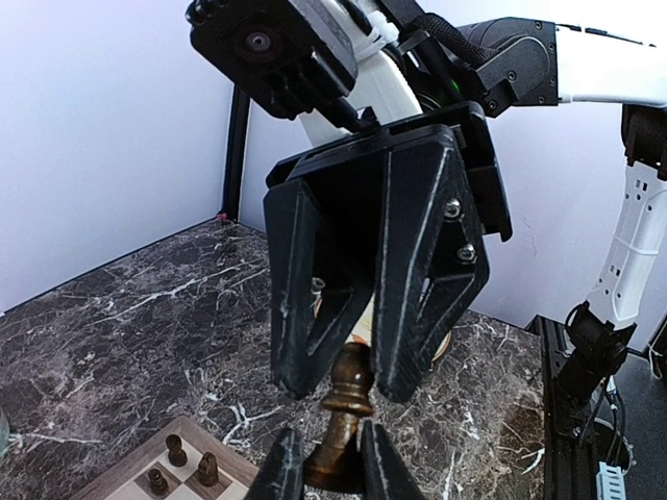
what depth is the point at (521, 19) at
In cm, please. In this image, the depth of the point at (521, 19) is roughly 16.4 cm.
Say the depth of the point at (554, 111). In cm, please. Relative to the camera, the point at (554, 111) sits at a depth of 49.8 cm.
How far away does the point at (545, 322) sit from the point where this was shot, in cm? Seen from the camera, the point at (545, 322) lies at a depth of 59.8 cm.
